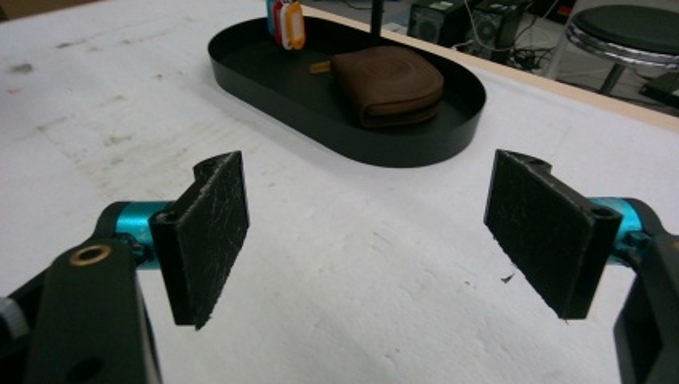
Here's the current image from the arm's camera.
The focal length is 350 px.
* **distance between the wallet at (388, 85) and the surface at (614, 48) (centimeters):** 81.1
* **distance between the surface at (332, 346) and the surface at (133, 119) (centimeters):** 27.1
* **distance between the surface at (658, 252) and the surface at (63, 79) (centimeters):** 48.5
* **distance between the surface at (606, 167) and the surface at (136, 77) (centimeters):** 45.0
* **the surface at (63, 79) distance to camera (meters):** 0.368
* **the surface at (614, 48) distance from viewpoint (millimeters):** 798
